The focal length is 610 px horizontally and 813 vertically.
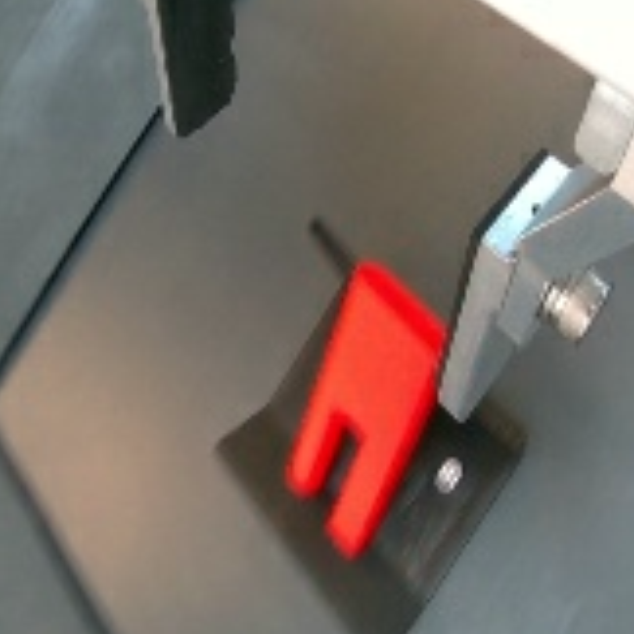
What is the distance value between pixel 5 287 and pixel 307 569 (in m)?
0.261

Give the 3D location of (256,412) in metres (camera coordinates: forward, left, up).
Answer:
(0.347, 0.035, -0.041)

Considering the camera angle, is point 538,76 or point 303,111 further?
point 303,111

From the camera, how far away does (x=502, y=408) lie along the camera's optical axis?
12.58 inches

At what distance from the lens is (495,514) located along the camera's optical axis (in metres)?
0.313

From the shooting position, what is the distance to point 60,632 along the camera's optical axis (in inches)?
13.90

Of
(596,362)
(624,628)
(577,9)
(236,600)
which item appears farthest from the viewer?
(236,600)

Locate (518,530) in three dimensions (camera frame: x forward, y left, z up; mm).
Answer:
(309, -101, -81)

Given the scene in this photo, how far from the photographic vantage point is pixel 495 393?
0.324m

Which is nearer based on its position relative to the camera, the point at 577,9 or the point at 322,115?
the point at 577,9

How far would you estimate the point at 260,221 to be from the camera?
383mm

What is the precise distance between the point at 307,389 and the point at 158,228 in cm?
13.8

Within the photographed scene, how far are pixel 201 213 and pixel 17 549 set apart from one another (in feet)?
0.653

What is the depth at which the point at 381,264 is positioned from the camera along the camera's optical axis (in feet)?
1.166

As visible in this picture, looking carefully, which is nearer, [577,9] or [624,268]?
[577,9]

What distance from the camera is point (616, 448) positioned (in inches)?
11.91

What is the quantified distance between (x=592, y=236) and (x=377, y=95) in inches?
11.71

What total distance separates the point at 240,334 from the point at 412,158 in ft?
0.423

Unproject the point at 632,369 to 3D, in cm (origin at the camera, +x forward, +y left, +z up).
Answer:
(30.7, -15.5, -2.0)

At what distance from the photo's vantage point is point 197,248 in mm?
393

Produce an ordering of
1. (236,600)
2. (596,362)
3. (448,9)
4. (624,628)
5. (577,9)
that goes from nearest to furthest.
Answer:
(577,9) → (624,628) → (596,362) → (236,600) → (448,9)

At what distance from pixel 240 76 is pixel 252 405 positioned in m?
0.165

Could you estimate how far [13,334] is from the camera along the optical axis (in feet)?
1.387
